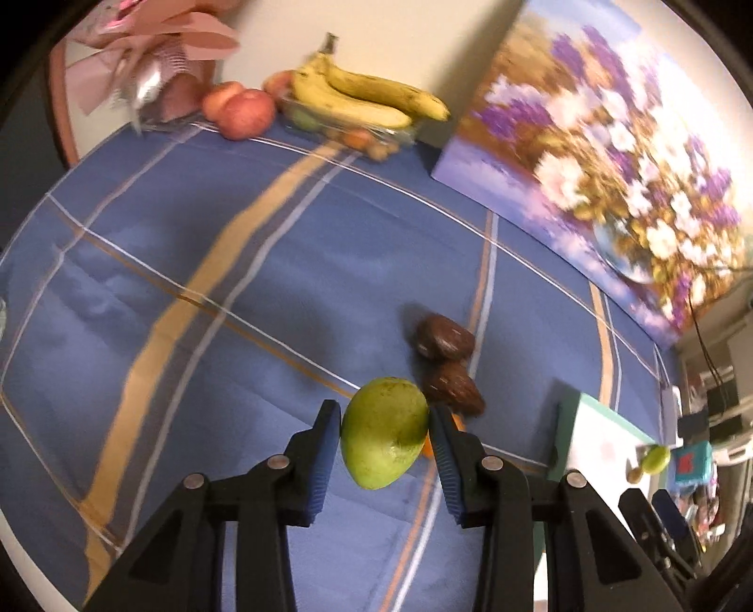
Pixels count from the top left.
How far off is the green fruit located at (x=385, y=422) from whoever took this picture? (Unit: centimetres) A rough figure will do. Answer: 11 cm
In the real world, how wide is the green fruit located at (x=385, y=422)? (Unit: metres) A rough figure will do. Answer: 0.03 m
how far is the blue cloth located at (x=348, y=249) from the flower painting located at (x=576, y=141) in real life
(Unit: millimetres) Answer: 313 mm
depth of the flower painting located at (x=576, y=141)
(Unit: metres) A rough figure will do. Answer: 0.24 m
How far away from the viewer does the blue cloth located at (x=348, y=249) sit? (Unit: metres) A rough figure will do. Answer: 0.25 m
